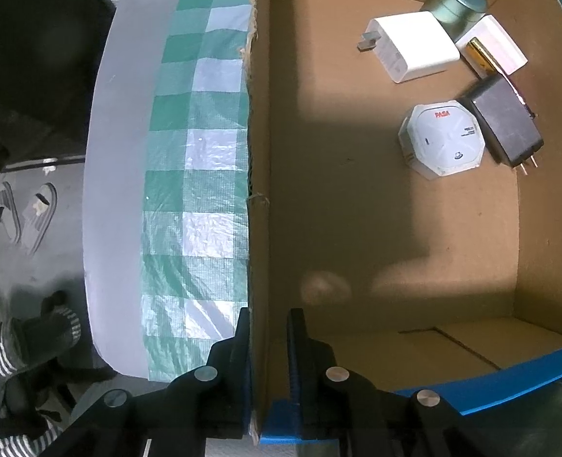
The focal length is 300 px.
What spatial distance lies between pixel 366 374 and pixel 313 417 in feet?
0.272

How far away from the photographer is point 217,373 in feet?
0.258

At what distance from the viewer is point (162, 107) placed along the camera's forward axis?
0.198 meters

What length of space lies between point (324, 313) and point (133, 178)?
0.547ft

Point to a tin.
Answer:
[457,0]

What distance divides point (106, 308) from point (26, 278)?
1150 millimetres

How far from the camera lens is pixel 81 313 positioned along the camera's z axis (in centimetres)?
87.0

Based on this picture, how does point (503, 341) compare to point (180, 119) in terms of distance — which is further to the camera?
point (180, 119)

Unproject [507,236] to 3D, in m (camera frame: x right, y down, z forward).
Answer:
(0.194, 0.004, 0.200)

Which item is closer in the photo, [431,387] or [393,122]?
[431,387]

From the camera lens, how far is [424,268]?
19.8cm

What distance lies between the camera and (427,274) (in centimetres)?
19.8

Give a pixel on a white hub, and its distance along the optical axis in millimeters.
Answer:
(442, 140), 179 millimeters

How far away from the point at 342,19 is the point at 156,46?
0.156 m

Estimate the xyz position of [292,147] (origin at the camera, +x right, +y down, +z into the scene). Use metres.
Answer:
(0.008, -0.055, 0.198)

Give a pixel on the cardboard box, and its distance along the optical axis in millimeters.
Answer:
(393, 223), 199 millimeters

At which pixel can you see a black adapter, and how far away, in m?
(507, 126), 0.164 m

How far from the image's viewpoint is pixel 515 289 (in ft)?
0.656

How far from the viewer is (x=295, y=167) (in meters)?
0.198

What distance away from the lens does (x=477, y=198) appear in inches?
7.88

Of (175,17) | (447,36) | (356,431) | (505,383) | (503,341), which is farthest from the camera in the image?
(175,17)
